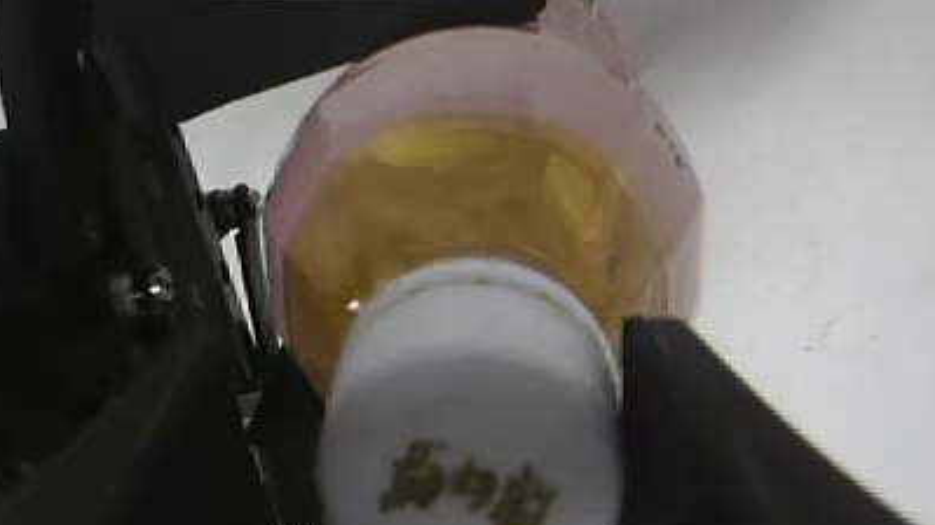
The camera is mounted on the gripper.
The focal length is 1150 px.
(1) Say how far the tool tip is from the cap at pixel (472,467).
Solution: About 16 millimetres from the cap at pixel (472,467).
